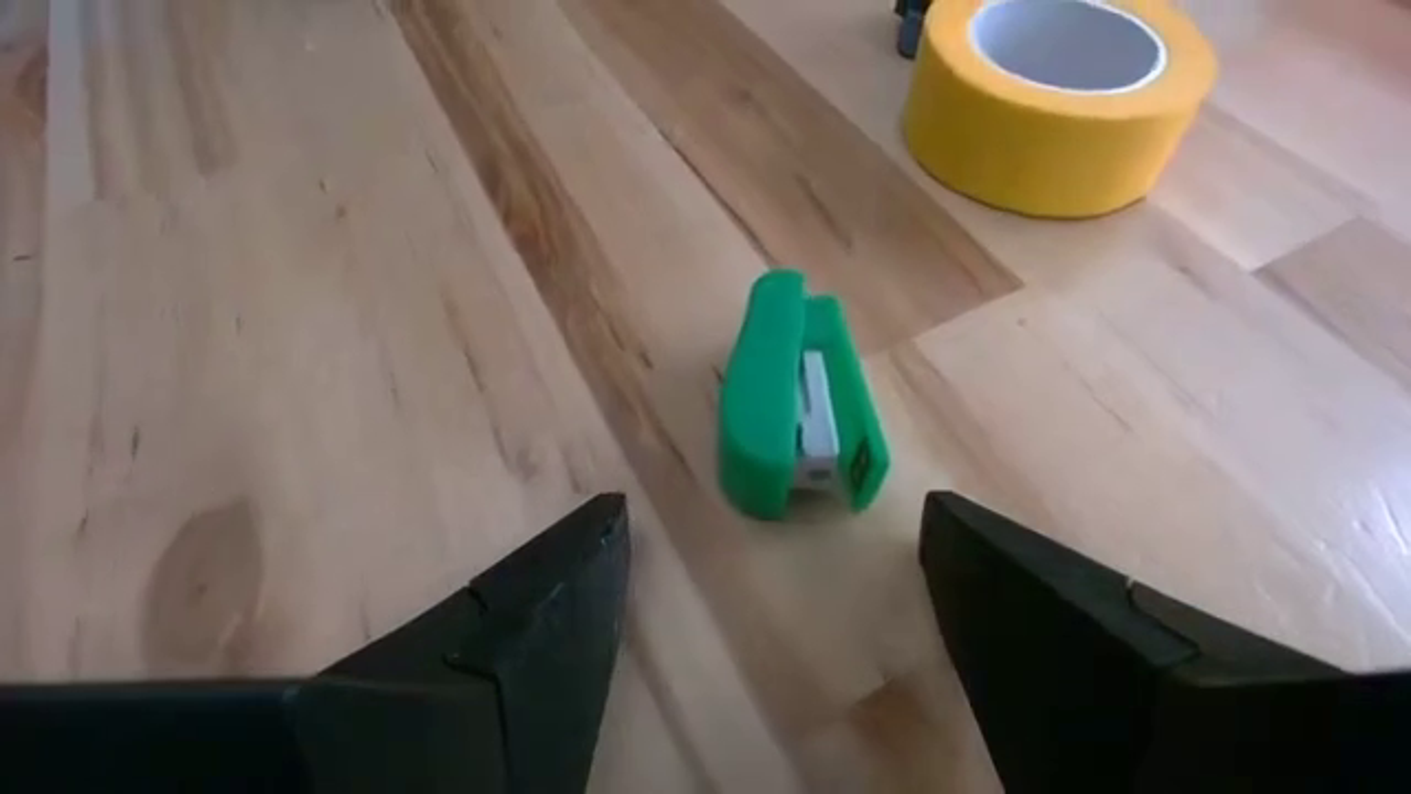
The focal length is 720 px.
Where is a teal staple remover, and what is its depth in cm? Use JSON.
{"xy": [801, 428], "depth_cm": 10.6}
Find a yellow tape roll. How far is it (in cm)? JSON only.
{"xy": [1085, 124], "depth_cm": 13.8}
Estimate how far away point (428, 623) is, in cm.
6.6
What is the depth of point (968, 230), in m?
0.156
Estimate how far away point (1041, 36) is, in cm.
16.2
